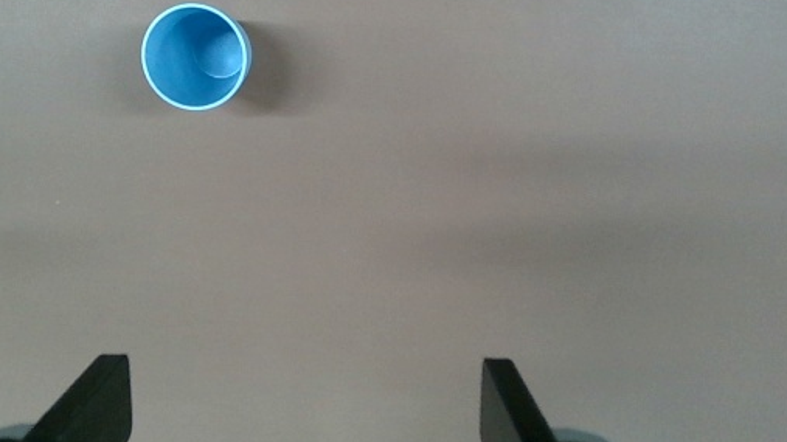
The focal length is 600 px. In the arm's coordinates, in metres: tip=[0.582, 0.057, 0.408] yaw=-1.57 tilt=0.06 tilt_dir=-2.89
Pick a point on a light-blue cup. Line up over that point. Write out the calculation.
Light-blue cup: pixel (194, 48)
Spot straight below the gripper: (328, 139)
Offset right in the picture ≈ -0.120 m
Offset up in the picture ≈ 0.086 m
Picture right, in the arm's axes = (cos(yaw), sin(yaw)) = (cos(-1.57), sin(-1.57)) = (0.001, -1.000)
Picture up, in the arm's axes = (-sin(yaw), cos(yaw)) = (1.000, 0.001)
Move = offset right * picture right + offset up * picture up = -0.120 * (0.001, -1.000) + 0.086 * (1.000, 0.001) = (0.086, 0.120) m
New position = tip + move = (0.582, 0.057) + (0.086, 0.120) = (0.668, 0.177) m
Length of the move = sqrt(0.086^2 + 0.120^2) = 0.148 m
Lined up before moving (within 0.02 m)? 0.148 >= 0.02, so no
